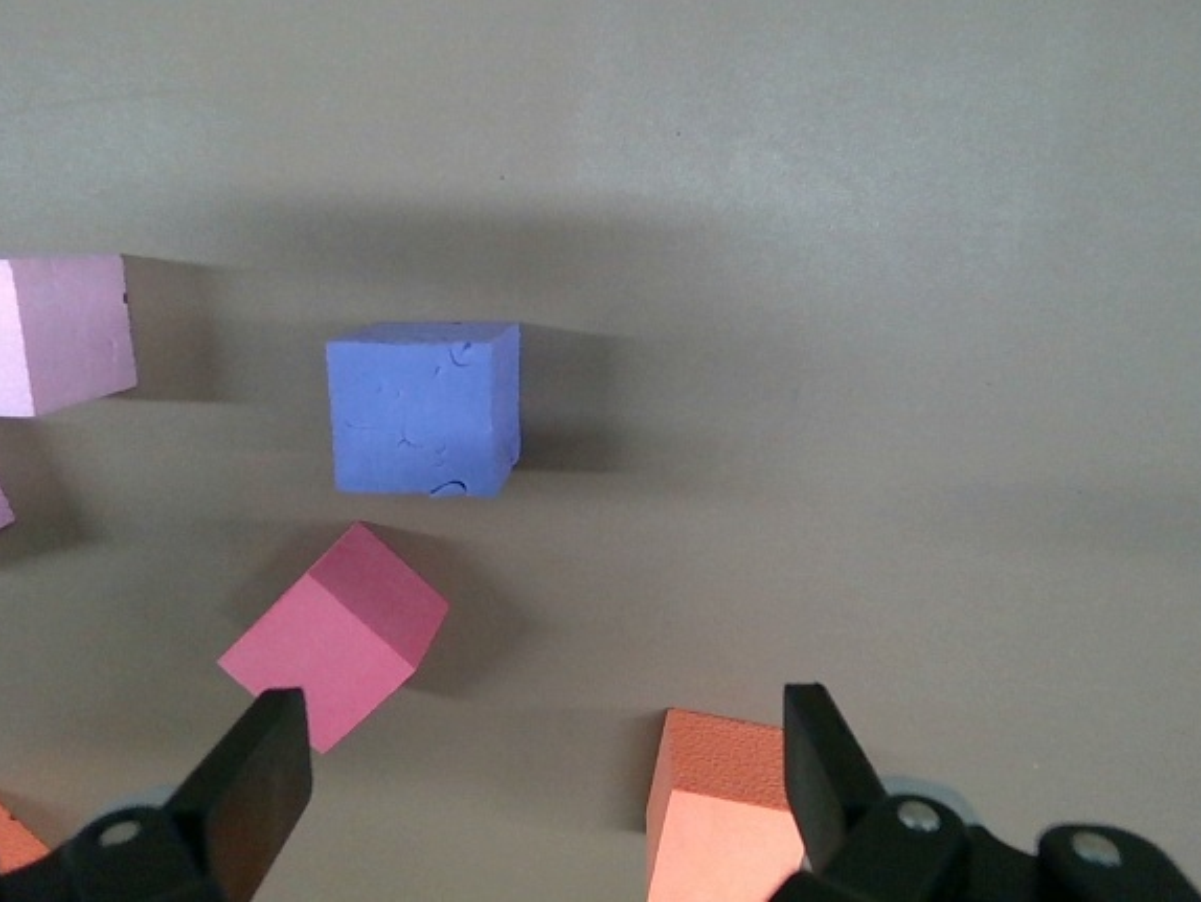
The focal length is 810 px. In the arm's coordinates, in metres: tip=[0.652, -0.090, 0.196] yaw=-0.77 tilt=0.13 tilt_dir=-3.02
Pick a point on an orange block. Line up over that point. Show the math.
Orange block: at (731, 819)
Spot straight below the gripper: (607, 441)
Error right in the image ~ 0.053 m
Error up in the image ~ -0.145 m
Image right, in the arm's axes = (cos(yaw), sin(yaw)) = (cos(-0.77), sin(-0.77)) = (0.718, -0.696)
Image up, in the arm's axes = (-sin(yaw), cos(yaw)) = (0.696, 0.718)
Move = error right * image right + error up * image up = 0.053 * (0.718, -0.696) + (-0.145) * (0.696, 0.718) = (-0.063, -0.141) m
New position = tip + move = (0.652, -0.090) + (-0.063, -0.141) = (0.589, -0.231) m
Distance to move = sqrt((-0.063)**2 + (-0.141)**2) = 0.154 m
Lined up before the move (within 0.02 m)? 0.154 >= 0.02, so no
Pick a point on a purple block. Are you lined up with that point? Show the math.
Purple block: at (421, 411)
Spot straight below the gripper: (607, 441)
Error right in the image ~ -0.065 m
Error up in the image ~ 0.027 m
Image right, in the arm's axes = (cos(yaw), sin(yaw)) = (cos(-0.77), sin(-0.77)) = (0.718, -0.696)
Image up, in the arm's axes = (-sin(yaw), cos(yaw)) = (0.696, 0.718)
Move = error right * image right + error up * image up = -0.065 * (0.718, -0.696) + 0.027 * (0.696, 0.718) = (-0.028, 0.065) m
New position = tip + move = (0.652, -0.090) + (-0.028, 0.065) = (0.624, -0.025) m
Distance to move = sqrt((-0.028)**2 + 0.065**2) = 0.071 m
Lined up (within 0.02 m)? 0.071 >= 0.02, so no
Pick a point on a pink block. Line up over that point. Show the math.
Pink block: at (335, 633)
Spot straight below the gripper: (607, 441)
Error right in the image ~ -0.106 m
Error up in the image ~ -0.064 m
Image right, in the arm's axes = (cos(yaw), sin(yaw)) = (cos(-0.77), sin(-0.77)) = (0.718, -0.696)
Image up, in the arm's axes = (-sin(yaw), cos(yaw)) = (0.696, 0.718)
Move = error right * image right + error up * image up = -0.106 * (0.718, -0.696) + (-0.064) * (0.696, 0.718) = (-0.121, 0.028) m
New position = tip + move = (0.652, -0.090) + (-0.121, 0.028) = (0.531, -0.062) m
Distance to move = sqrt((-0.121)**2 + 0.028**2) = 0.124 m
Lined up before the move (within 0.02 m)? 0.124 >= 0.02, so no
